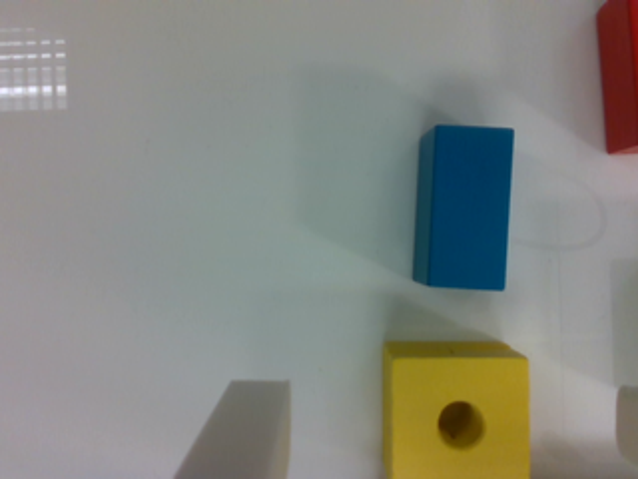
> How far off is pixel (471,82) from whoever took this picture? (in millimeters)
251 mm.
> Say the depth of pixel (461,264). (in millimeters)
227 mm.
> Where along the depth axis is pixel (467,92), counting from the camera? (in millimeters)
251 mm.
> Camera distance of pixel (66,84)? (in millimeters)
251 mm.
> Could you estimate how far pixel (204,154) is from the camera? (in millimeters)
252 mm.
> Work out how far pixel (385,42) is from the camera's viewpoint. (in millimeters)
251 mm.
